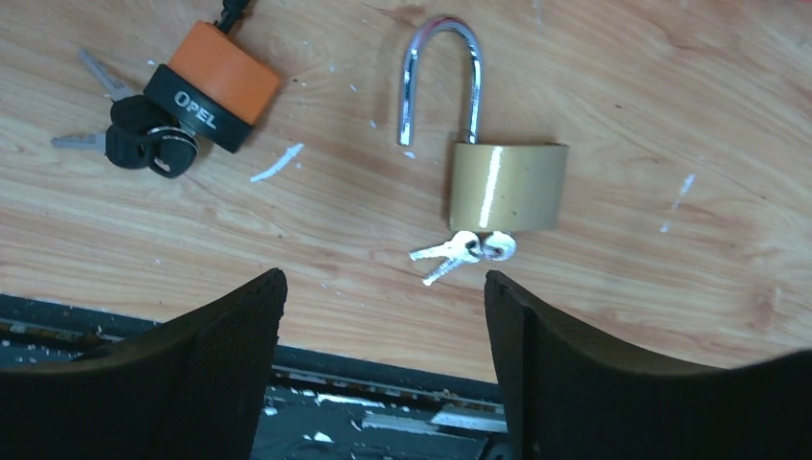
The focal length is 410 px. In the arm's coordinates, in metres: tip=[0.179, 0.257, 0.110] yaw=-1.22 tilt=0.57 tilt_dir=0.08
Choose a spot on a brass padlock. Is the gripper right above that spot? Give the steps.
Brass padlock: at (508, 176)
Where the gripper would land: (364, 211)
Gap right in the picture ≈ 0.079 m
Gap up in the picture ≈ 0.020 m
Picture right, in the arm's axes = (cos(yaw), sin(yaw)) = (cos(-1.22), sin(-1.22)) = (0.344, -0.939)
Picture up, in the arm's axes = (-sin(yaw), cos(yaw)) = (0.939, 0.344)
Move = gap right × picture right + gap up × picture up = 0.079 × (0.344, -0.939) + 0.020 × (0.939, 0.344) = (0.046, -0.067) m
Goal = tip + move = (0.179, 0.257) + (0.046, -0.067) = (0.225, 0.190) m
Length of the move = √(0.046² + (-0.067)²) = 0.081 m
Lined up (within 0.02 m)? 0.081 ≥ 0.02, so no
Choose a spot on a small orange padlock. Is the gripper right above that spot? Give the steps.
Small orange padlock: at (215, 86)
Where the gripper would land: (364, 211)
Gap right in the picture ≈ -0.067 m
Gap up in the picture ≈ 0.067 m
Picture right, in the arm's axes = (cos(yaw), sin(yaw)) = (cos(-1.22), sin(-1.22)) = (0.344, -0.939)
Picture up, in the arm's axes = (-sin(yaw), cos(yaw)) = (0.939, 0.344)
Move = gap right × picture right + gap up × picture up = -0.067 × (0.344, -0.939) + 0.067 × (0.939, 0.344) = (0.040, 0.086) m
Goal = tip + move = (0.179, 0.257) + (0.040, 0.086) = (0.219, 0.343) m
Length of the move = √(0.040² + 0.086²) = 0.095 m
Lined up (within 0.02 m)? 0.095 ≥ 0.02, so no
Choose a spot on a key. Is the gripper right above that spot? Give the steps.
Key: at (125, 153)
Where the gripper would land: (364, 211)
Gap right in the picture ≈ -0.109 m
Gap up in the picture ≈ 0.039 m
Picture right, in the arm's axes = (cos(yaw), sin(yaw)) = (cos(-1.22), sin(-1.22)) = (0.344, -0.939)
Picture up, in the arm's axes = (-sin(yaw), cos(yaw)) = (0.939, 0.344)
Move = gap right × picture right + gap up × picture up = -0.109 × (0.344, -0.939) + 0.039 × (0.939, 0.344) = (-0.001, 0.116) m
Goal = tip + move = (0.179, 0.257) + (-0.001, 0.116) = (0.178, 0.373) m
Length of the move = √((-0.001)² + 0.116²) = 0.116 m
Lined up (within 0.02 m)? 0.116 ≥ 0.02, so no
